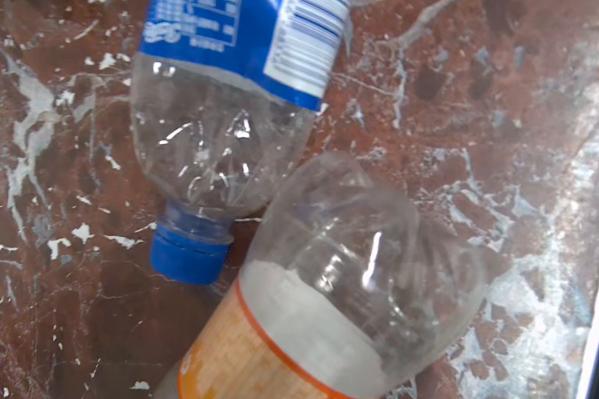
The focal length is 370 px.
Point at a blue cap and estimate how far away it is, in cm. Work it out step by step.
Position in the image: (188, 260)
Edge pixels: (151, 246), (221, 268)
Size in the image = sqrt((221 - 151)**2 + (268 - 246)**2) = 73 px
True size ~ 2.9 cm
Distance = focal length * true size / size in the image = 370 * 2.9 / 73 = 14.7 cm
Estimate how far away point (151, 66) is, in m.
0.120
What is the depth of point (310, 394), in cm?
9.6
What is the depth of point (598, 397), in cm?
12.1
